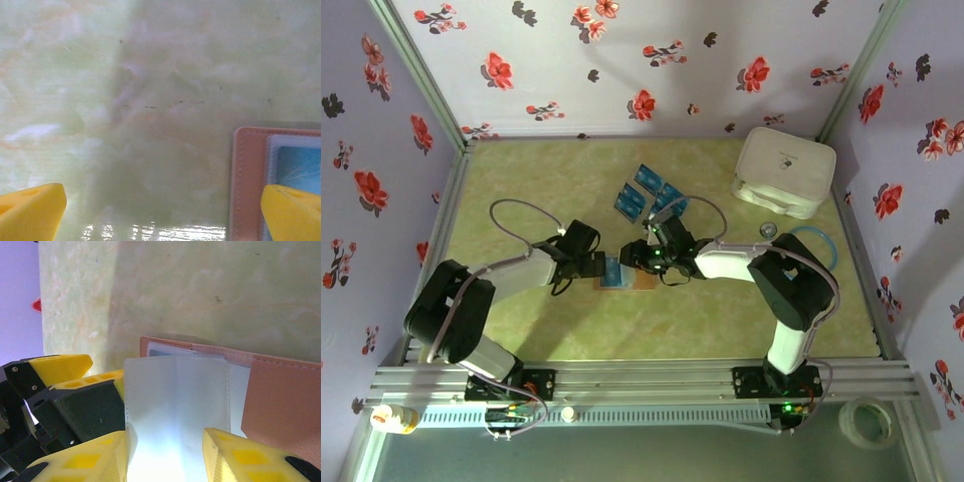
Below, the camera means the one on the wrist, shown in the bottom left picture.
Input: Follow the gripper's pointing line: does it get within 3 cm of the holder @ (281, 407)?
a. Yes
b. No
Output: b
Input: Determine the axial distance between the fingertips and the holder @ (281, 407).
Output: 0.3 in
